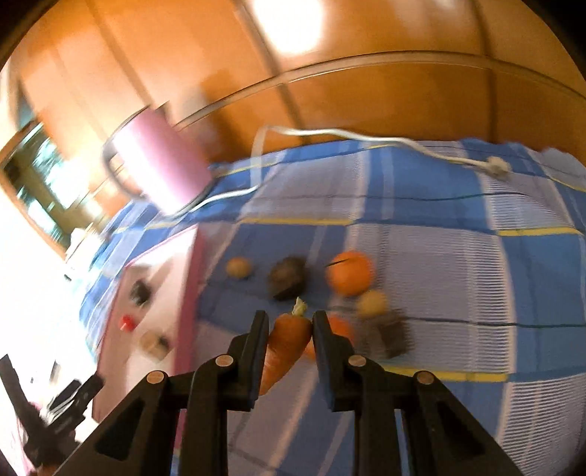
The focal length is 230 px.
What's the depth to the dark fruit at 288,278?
21.0cm
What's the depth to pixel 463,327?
14.0cm
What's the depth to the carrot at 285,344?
10.1cm
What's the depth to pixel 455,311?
15.3cm
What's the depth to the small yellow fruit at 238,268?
25.1cm
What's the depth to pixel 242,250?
29.6cm
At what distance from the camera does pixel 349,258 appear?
19.4cm
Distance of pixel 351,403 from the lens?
6.1cm
